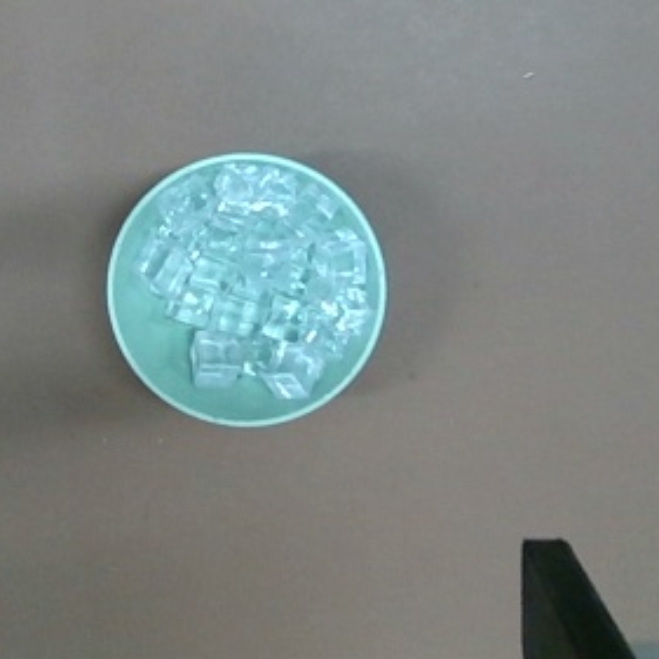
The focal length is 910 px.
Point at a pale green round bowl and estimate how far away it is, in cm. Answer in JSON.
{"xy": [155, 343], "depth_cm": 44.7}
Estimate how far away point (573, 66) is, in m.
0.481
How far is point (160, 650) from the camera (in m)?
0.518
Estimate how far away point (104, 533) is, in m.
0.507
